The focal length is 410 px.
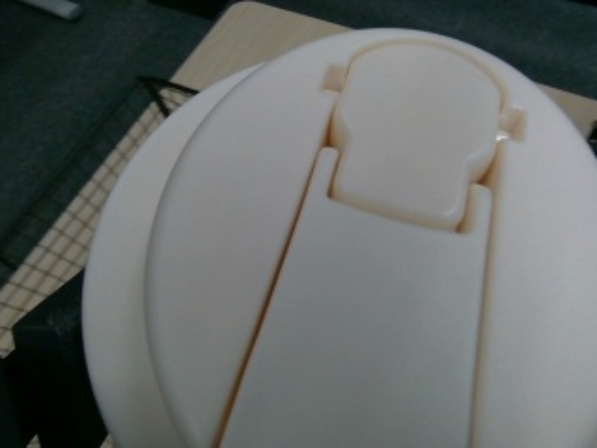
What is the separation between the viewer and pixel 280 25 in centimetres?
51.1

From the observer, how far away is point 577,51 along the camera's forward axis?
4.070ft

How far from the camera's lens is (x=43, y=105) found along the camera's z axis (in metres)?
1.349

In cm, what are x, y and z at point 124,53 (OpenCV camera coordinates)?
(-59.8, -58.7, 141.0)

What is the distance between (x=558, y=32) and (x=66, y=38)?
5.549ft

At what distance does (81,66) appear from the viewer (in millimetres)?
1406

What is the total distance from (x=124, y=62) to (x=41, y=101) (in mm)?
293

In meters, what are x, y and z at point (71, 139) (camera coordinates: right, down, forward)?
(-0.701, -0.263, 1.278)

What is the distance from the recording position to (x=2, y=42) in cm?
149.8

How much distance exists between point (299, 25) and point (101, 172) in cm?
29.6

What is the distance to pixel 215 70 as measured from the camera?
19.39 inches

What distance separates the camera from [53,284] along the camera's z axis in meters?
0.390

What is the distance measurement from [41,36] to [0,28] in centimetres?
18.0

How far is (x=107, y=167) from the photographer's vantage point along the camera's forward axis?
17.52 inches

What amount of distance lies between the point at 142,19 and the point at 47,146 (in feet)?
1.879

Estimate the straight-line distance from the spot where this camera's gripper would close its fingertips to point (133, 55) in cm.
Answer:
153.0

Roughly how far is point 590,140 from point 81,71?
1.516 meters

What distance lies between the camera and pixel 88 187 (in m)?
0.436

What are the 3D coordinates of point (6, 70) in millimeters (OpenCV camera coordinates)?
(-1010, -533, 1435)
